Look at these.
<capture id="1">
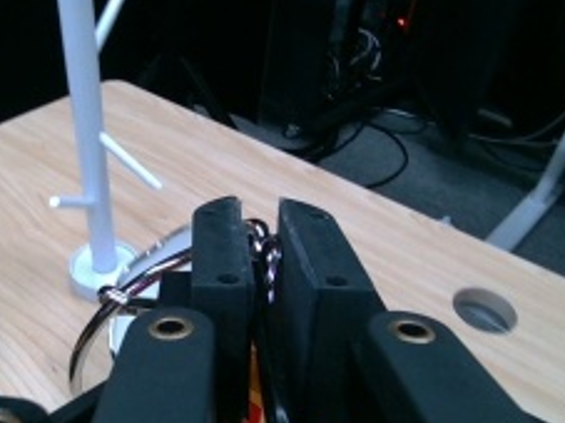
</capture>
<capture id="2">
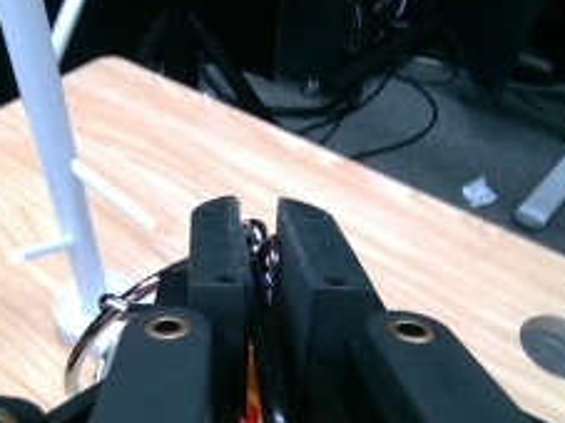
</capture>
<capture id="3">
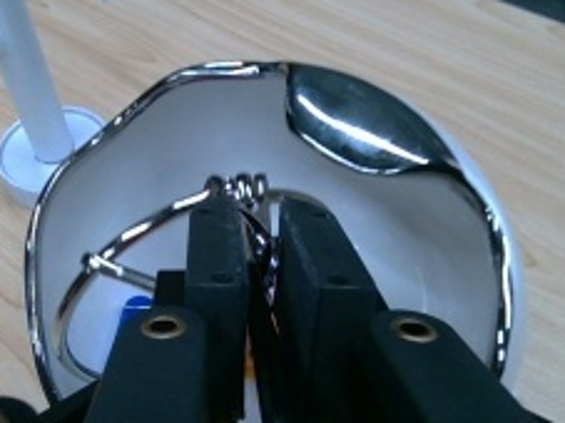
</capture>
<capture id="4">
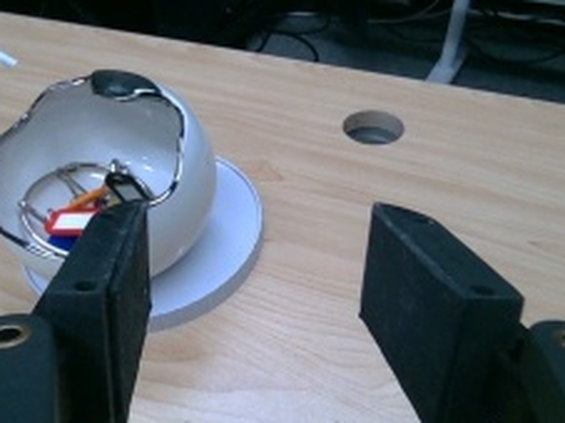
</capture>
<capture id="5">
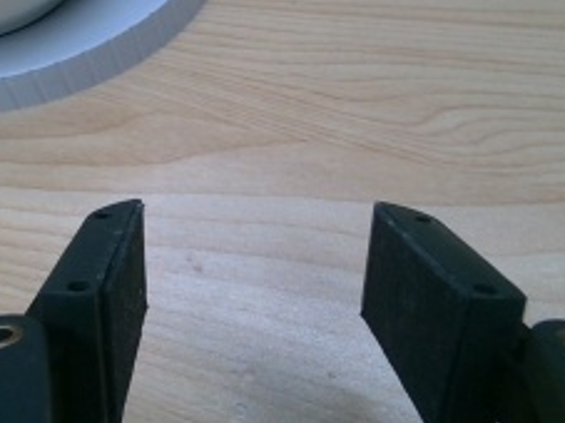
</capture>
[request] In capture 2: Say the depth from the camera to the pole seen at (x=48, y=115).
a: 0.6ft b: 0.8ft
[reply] b
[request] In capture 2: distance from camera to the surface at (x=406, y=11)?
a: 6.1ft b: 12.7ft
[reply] a
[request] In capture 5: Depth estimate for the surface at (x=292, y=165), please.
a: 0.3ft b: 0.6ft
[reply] b
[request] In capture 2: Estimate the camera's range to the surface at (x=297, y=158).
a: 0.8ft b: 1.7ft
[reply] b
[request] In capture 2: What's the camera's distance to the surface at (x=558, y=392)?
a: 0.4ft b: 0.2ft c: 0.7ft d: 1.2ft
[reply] d
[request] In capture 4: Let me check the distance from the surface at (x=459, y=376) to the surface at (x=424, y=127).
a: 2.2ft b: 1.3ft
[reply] b
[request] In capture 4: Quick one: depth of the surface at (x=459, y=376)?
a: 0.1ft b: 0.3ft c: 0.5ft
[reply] b
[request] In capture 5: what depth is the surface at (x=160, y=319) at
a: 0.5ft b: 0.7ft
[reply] a
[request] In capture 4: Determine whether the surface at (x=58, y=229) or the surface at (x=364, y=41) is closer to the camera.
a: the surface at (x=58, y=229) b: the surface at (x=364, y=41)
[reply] a
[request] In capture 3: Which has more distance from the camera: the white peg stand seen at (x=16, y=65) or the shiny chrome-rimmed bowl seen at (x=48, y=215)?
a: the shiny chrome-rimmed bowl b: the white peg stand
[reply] b
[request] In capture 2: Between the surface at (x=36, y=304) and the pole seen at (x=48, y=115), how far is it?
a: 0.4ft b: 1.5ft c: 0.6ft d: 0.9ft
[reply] c
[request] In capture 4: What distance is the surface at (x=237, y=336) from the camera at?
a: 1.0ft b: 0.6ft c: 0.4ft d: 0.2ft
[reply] a
